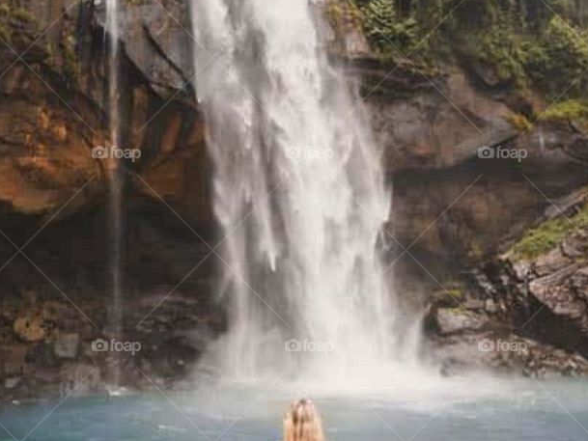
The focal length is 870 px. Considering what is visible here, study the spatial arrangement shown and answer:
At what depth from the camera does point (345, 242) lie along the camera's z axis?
2229 centimetres

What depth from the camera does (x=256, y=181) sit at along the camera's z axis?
20.8 m

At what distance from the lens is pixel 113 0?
1858 centimetres

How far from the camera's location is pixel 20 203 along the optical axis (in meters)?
18.6

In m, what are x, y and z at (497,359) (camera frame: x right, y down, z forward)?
(4.95, 3.37, 21.22)

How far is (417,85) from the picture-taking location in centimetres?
2312

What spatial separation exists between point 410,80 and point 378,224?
389 centimetres

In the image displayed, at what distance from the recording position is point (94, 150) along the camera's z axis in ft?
62.0

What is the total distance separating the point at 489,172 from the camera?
24.2 meters

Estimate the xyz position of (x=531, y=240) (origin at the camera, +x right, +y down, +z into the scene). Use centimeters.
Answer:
(636, 54, 2339)

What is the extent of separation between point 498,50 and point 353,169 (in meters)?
5.58

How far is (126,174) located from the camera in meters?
19.7

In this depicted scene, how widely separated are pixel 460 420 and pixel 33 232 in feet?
34.5

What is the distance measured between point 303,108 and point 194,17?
3.68 meters

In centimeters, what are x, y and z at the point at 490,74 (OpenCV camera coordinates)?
(541, -401, 2394)

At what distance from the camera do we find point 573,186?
80.6 ft

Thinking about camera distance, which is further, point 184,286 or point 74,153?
point 184,286

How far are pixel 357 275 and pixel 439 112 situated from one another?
4957 mm

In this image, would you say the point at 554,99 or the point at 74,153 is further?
the point at 554,99

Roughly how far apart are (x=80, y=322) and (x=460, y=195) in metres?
10.7

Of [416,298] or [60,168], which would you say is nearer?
[60,168]
